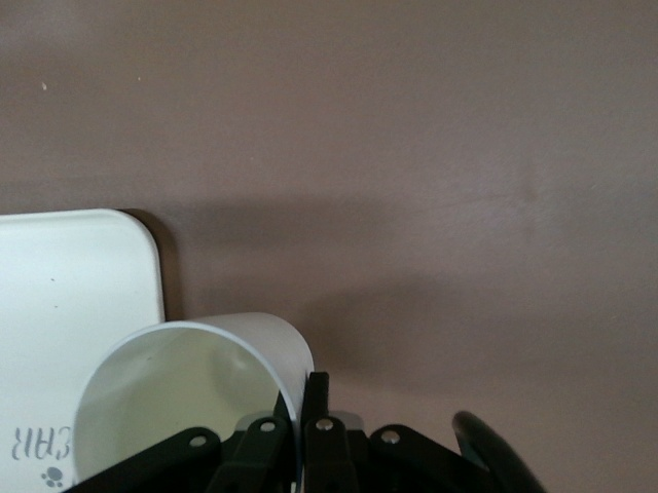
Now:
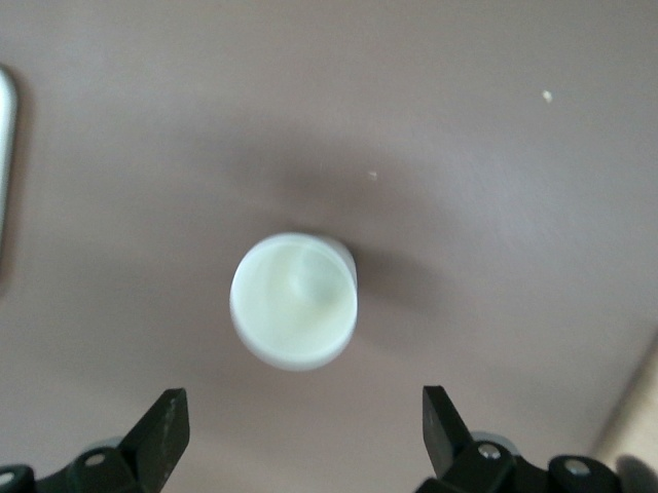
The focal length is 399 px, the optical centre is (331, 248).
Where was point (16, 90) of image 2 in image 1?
[154, 237]
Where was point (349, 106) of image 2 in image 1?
[610, 103]
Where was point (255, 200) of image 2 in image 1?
[522, 259]
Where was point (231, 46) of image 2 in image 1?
[432, 83]
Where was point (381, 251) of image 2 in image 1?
out of view
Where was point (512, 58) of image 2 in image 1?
out of view
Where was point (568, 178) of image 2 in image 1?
out of view
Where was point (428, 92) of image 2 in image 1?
out of view
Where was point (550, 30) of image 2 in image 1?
out of view
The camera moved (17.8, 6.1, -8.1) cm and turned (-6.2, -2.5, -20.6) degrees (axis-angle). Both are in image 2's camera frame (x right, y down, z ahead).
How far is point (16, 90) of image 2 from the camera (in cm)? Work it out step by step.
Same point in image 1: (154, 237)
Lens distortion: small
Corrected for the turn = (154, 237) rotated by (6.2, 2.5, 20.6) degrees = (194, 136)
Parallax in x = 194 − 16 = 178 px
Pixels from centre = 194 − 331 = -137 px
Depth = (focal length × move right − pixels from centre × move ahead) / parallax = (399 × 17.8 − (-137) × (-8.1)) / 178 = (7102.2 − 1109.7) / 178 = 5992.5 / 178 = 33.7 cm
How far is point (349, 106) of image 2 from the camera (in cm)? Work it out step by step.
Same point in image 1: (610, 103)
Lens distortion: small
Corrected for the turn = (610, 103) rotated by (6.2, 2.5, 20.6) degrees = (690, 167)
Parallax in x = 690 − 349 = 341 px
Pixels from centre = 690 − 331 = 359 px
Depth = (focal length × move right − pixels from centre × move ahead) / parallax = (399 × 17.8 − 359 × (-8.1)) / 341 = (7102.2 − (-2907.9)) / 341 = 10010.1 / 341 = 29.4 cm
